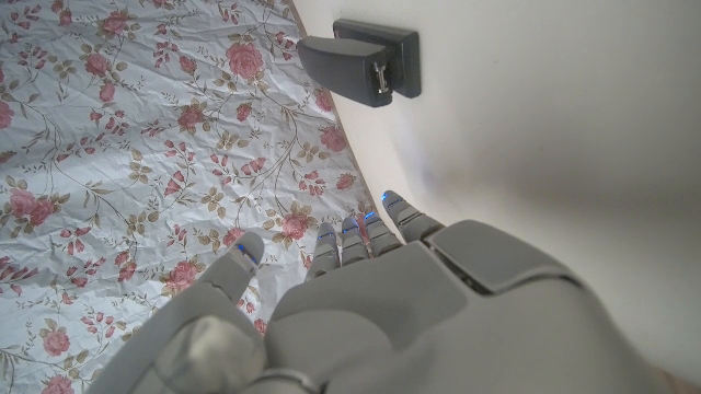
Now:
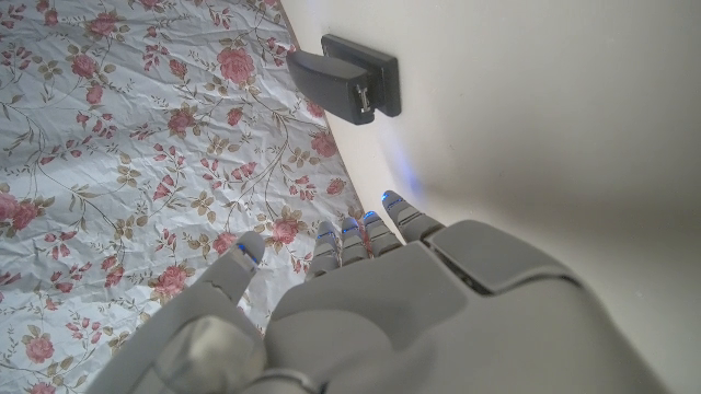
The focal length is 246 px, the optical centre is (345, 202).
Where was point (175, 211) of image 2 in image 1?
[186, 207]
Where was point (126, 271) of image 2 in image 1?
[138, 267]
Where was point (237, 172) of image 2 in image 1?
[246, 167]
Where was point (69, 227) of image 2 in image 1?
[84, 222]
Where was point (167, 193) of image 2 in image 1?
[177, 188]
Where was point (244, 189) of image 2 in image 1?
[254, 185]
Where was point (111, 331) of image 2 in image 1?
[124, 325]
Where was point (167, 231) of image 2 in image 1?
[177, 227]
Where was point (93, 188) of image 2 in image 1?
[106, 185]
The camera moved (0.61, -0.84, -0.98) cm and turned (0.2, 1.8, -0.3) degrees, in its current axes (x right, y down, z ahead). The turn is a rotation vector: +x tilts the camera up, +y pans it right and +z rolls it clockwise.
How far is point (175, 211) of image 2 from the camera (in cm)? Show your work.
Match in image 1: (186, 207)
Lens distortion: small
Without the rotation = (186, 207) rotated by (-0.2, -1.8, 0.3) degrees = (175, 207)
Shift in y = 207 - 211 = -4 px, too small to triangulate
Depth ~ 53.6 cm
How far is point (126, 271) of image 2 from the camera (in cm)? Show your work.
Match in image 1: (138, 267)
Lens distortion: small
Without the rotation = (138, 267) rotated by (-0.2, -1.8, 0.3) degrees = (124, 269)
Shift in x = 124 - 126 = -2 px, too small to triangulate
Depth ~ 50.2 cm
